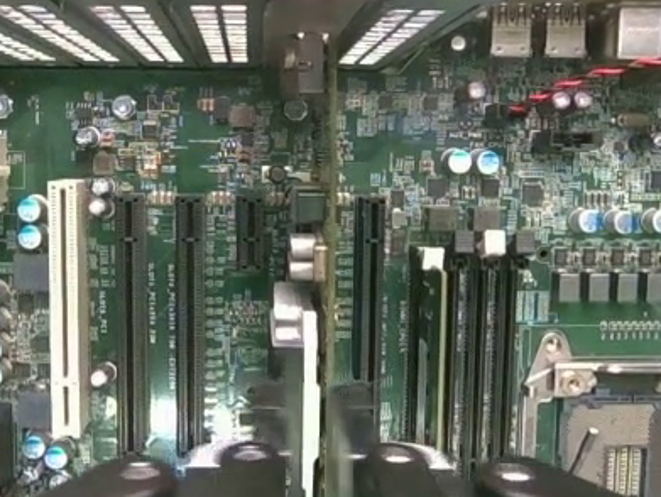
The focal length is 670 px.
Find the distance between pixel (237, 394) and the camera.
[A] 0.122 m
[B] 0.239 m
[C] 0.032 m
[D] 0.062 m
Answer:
B
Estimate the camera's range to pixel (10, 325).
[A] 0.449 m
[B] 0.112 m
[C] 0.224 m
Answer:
C
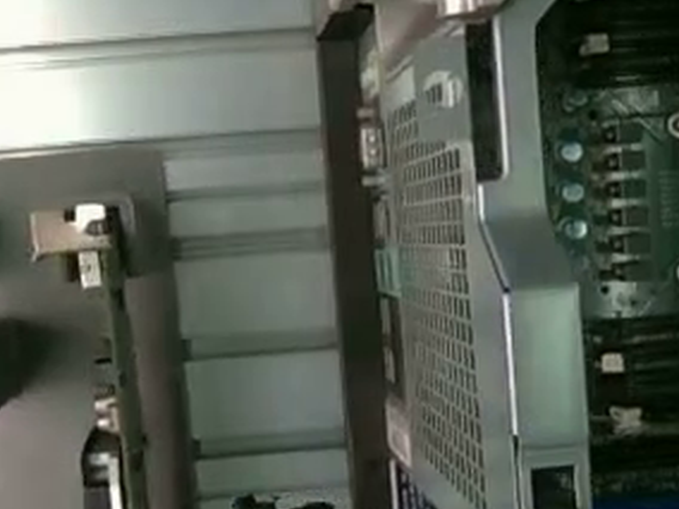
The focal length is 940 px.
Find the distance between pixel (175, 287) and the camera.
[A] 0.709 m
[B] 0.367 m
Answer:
B
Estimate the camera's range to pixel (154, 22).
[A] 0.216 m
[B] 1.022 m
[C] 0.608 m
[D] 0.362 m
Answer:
D
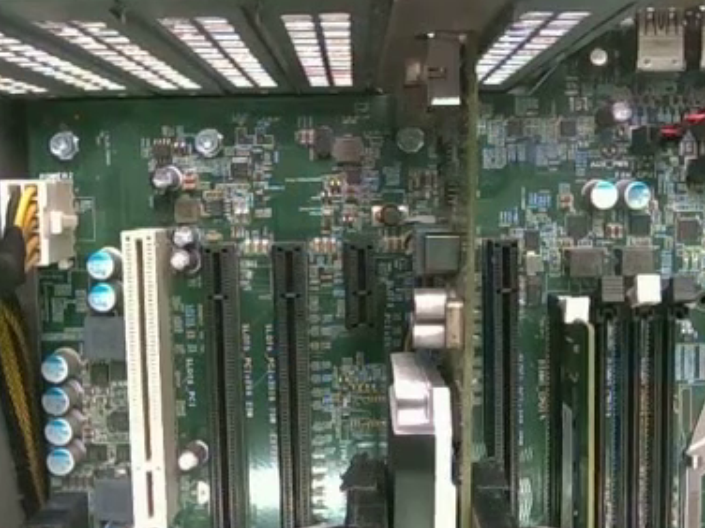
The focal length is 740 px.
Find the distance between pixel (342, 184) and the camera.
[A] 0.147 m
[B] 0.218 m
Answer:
B
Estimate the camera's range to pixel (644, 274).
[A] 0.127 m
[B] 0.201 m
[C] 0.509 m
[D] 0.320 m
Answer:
B
